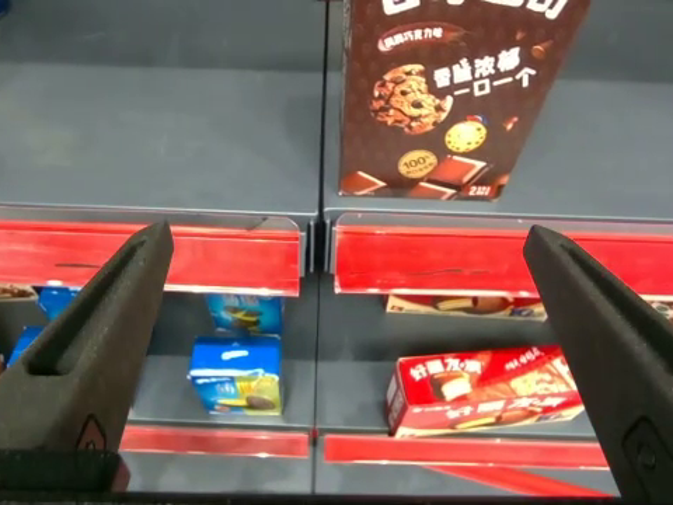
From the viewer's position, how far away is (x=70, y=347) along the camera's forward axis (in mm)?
82

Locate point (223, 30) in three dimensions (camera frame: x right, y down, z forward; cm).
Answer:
(-9.2, -18.2, 36.9)

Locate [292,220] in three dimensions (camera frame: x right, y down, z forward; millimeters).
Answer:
(-25, -18, 259)

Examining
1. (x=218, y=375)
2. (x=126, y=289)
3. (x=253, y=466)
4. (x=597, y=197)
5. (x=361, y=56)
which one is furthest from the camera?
(x=253, y=466)

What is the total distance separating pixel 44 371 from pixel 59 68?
1.096ft

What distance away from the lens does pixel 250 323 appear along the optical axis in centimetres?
61.5

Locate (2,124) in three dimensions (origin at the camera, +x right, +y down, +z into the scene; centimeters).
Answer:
(-21.8, -8.4, 28.8)

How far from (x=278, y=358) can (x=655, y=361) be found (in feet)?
1.464

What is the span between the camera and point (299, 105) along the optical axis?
0.315m

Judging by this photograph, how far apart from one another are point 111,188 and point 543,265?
23.4 centimetres

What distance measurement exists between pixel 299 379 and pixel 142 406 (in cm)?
20.3

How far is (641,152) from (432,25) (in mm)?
193

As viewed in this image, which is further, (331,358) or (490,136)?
(331,358)

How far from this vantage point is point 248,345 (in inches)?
20.00

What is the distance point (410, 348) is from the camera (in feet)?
2.129

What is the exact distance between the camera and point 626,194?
276 millimetres

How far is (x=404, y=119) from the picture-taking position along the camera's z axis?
0.224m

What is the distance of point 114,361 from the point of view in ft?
0.286

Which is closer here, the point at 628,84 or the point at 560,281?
the point at 560,281

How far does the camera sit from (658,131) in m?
0.312

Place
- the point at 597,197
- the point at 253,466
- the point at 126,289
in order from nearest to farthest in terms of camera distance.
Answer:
the point at 126,289 → the point at 597,197 → the point at 253,466

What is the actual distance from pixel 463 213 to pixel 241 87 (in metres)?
0.180

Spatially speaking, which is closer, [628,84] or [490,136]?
[490,136]
